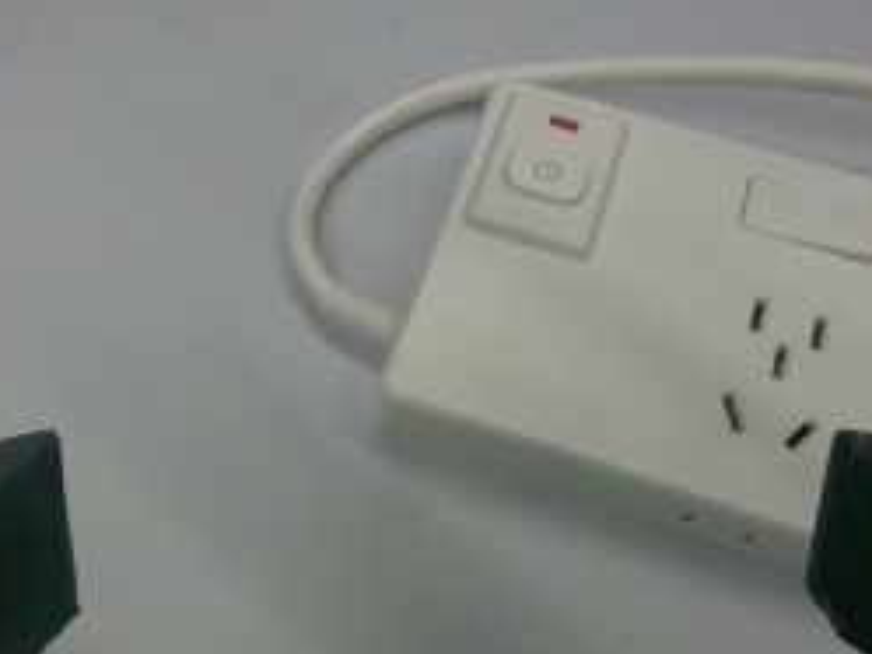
**How wide should I open the fingers to get around the power button at pixel (551,162), in inches?**
0.7 in

**Say the depth of the power button at pixel (551,162).
(a) 6.7 in
(b) 10.6 in
(c) 2.7 in
(d) 4.2 in**
(a)

**Where along the depth axis is the power strip, counting from the camera?
(a) 2.6 in
(b) 4.1 in
(c) 6.4 in**
(c)

